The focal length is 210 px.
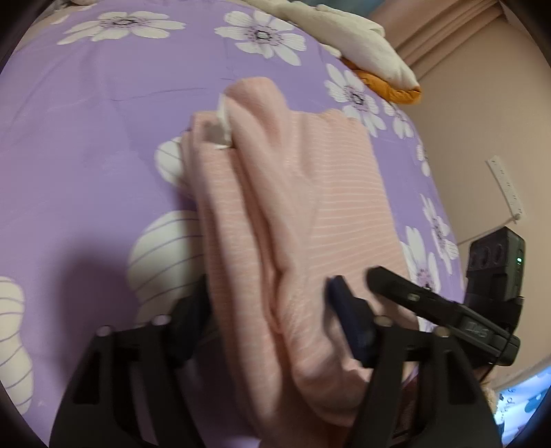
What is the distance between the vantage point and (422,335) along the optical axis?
6.3 centimetres

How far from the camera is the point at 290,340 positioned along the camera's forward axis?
0.087 m

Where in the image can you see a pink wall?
(482,120)

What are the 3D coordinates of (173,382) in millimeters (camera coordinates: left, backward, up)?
(33, -47, -50)

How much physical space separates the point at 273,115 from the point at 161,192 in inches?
3.21

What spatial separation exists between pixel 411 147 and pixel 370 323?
2.761 ft

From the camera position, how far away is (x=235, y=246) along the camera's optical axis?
0.093 m

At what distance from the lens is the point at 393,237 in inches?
6.70

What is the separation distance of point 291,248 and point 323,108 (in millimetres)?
344

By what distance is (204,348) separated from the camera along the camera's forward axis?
8.7 cm

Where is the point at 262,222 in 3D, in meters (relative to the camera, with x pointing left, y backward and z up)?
(0.007, -0.100, 0.001)

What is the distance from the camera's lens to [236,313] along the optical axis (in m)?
0.085

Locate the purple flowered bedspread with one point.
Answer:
[85, 138]

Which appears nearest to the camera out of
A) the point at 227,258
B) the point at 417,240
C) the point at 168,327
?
the point at 168,327

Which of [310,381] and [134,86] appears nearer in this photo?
[310,381]

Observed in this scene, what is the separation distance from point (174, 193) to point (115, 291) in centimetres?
6.6

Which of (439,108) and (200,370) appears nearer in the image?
(200,370)

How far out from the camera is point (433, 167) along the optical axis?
109.5 centimetres

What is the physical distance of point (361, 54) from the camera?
1.591 feet
